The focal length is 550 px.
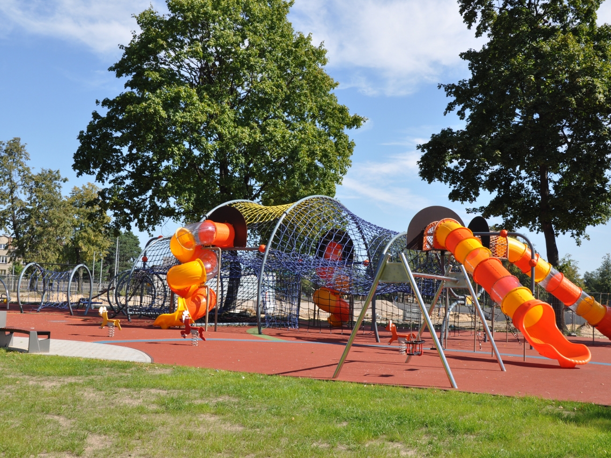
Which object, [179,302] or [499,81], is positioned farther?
[499,81]

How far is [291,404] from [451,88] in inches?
843

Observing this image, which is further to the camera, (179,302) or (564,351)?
(179,302)

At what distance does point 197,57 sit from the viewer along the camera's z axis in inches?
939

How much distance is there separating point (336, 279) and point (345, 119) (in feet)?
40.9

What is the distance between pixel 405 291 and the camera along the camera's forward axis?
66.2 ft

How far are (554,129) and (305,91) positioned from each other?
446 inches

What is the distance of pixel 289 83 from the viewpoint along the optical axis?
27.1m

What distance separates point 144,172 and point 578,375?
65.2 ft

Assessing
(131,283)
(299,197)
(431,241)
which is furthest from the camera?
(299,197)

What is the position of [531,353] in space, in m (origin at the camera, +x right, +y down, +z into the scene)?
(5.92, 3.25, 14.46)

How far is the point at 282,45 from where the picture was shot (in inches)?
1031

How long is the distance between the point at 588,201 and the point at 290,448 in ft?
65.7

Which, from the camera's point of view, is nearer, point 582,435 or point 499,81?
point 582,435

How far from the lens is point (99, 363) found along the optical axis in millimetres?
9586

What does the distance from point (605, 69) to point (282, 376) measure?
18563 mm

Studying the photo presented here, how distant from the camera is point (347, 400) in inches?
276

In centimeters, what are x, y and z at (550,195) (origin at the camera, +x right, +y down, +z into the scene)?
(1014, -137, 2288)

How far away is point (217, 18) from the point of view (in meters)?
24.2

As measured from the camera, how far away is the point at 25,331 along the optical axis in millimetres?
11000

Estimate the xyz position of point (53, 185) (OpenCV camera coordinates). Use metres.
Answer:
(-22.00, -3.84, 48.38)

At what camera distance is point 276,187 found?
26.4 m

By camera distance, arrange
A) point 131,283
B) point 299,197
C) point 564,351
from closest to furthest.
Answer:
point 564,351 → point 131,283 → point 299,197
